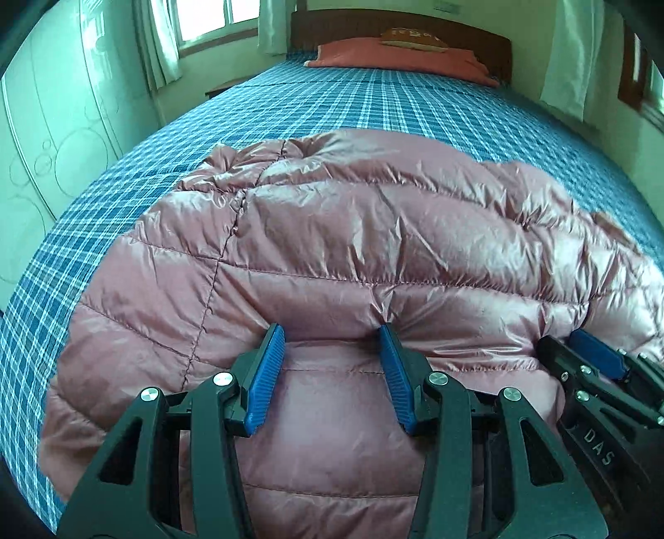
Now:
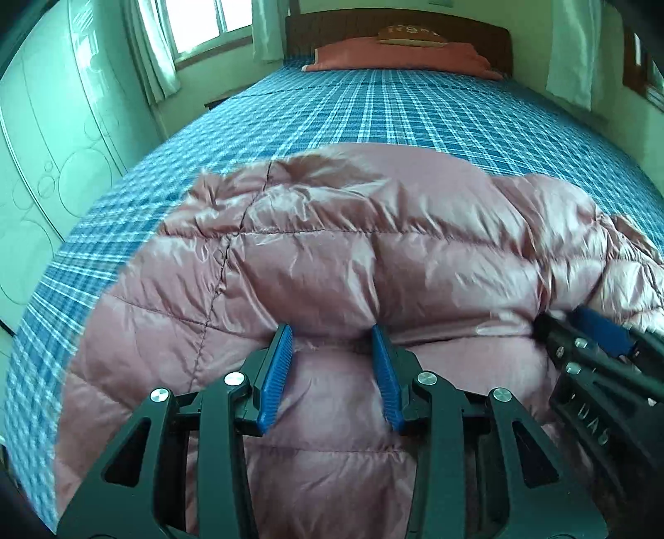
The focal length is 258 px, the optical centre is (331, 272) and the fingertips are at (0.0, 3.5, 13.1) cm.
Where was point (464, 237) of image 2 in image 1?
[453, 193]
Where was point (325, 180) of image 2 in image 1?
[334, 153]
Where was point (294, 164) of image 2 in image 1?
[307, 142]
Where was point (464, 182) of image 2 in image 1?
[452, 159]
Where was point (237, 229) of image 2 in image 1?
[253, 185]
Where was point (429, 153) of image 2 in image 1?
[422, 138]
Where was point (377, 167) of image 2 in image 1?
[379, 144]
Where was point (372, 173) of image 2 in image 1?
[375, 148]
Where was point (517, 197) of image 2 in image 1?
[499, 174]
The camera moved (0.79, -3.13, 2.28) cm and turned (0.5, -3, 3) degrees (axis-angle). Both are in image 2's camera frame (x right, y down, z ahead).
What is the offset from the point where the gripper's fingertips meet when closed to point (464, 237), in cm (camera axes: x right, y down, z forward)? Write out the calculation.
Same point in image 1: (453, 193)
Lens distortion: too large to triangulate
Depth by eye ~ 11.8 cm
Right of the camera ~ 6.8 cm
Down from the camera ~ -1.8 cm
Offset = (right, down, depth) - fingertips = (6.8, -1.8, 11.8) - (0.0, 3.5, 13.1) = (6.8, -5.3, -1.3) cm
If I closed now, would that point be between the fingertips? no
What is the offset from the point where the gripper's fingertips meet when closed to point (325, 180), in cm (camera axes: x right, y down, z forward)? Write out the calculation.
Same point in image 1: (334, 153)
Lens distortion: too large to triangulate
Depth by eye ~ 15.3 cm
Right of the camera ~ -0.4 cm
Down from the camera ~ -5.7 cm
Offset = (right, down, depth) - fingertips = (-0.4, -5.7, 15.3) - (0.0, 3.5, 13.1) = (-0.4, -9.2, 2.2) cm
If I closed now, would that point be between the fingertips? no
